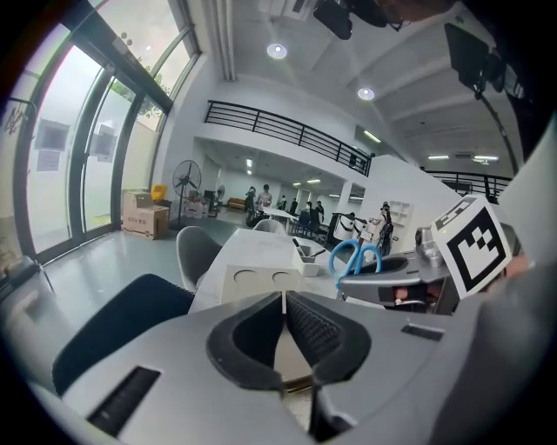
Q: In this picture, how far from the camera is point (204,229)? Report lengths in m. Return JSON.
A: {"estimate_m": 2.8}
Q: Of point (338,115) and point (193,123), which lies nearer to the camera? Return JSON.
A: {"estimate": "point (193,123)"}
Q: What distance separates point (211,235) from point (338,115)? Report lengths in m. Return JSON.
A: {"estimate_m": 5.6}
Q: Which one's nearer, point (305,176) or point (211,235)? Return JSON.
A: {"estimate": "point (211,235)"}
